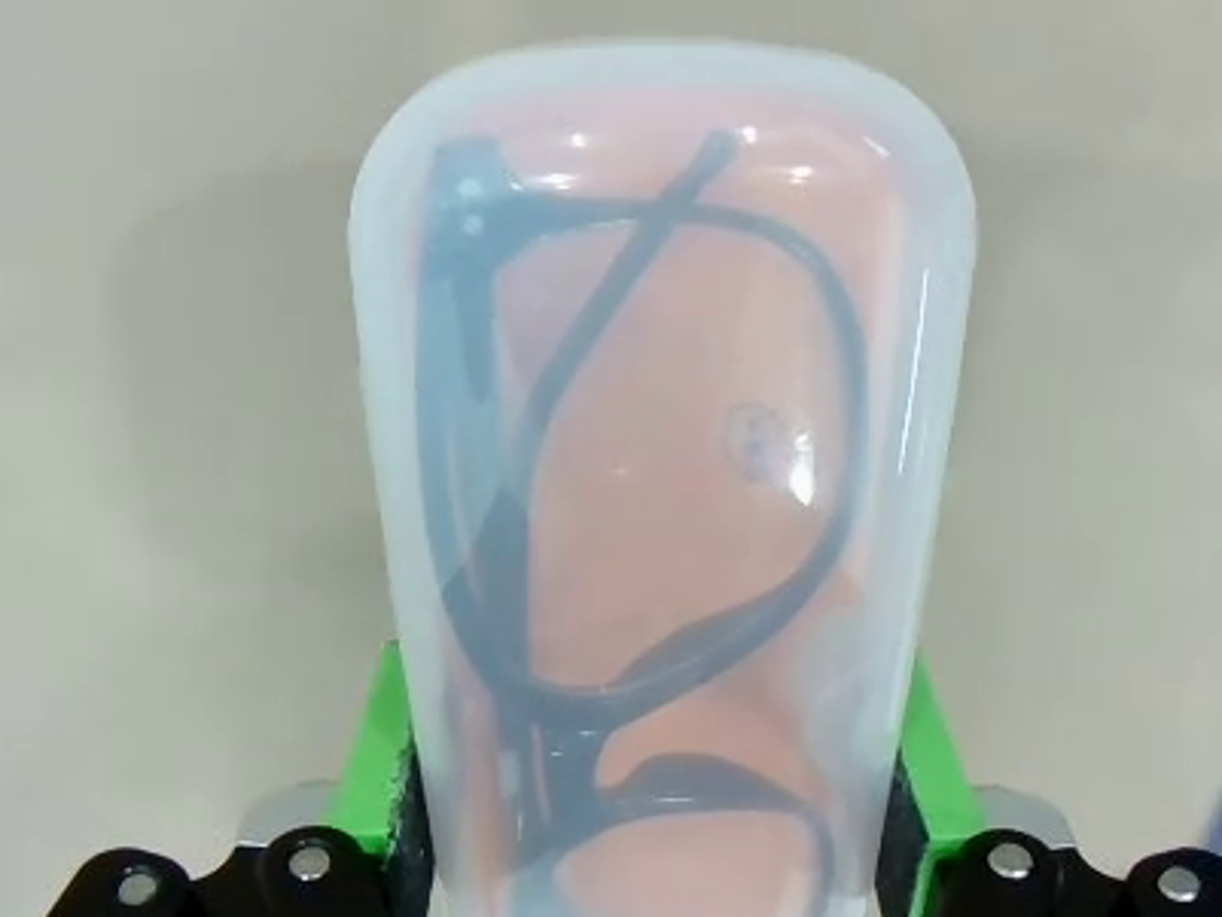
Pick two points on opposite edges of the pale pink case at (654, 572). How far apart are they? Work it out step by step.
True span: about 5.6 cm
Opposite edges: (391, 572), (924, 572)
Span in pixels = 924 - 391 = 533 px
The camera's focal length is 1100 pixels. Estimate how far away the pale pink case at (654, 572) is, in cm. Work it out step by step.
Depth = focal length * true span / span in pixels = 1100 * 5.6 / 533 = 11.6 cm
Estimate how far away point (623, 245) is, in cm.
9.9
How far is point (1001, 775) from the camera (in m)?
0.271
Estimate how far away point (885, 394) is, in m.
0.105
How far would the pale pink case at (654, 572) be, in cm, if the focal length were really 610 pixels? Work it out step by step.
Depth = focal length * true span / span in pixels = 610 * 5.6 / 533 = 6.4 cm
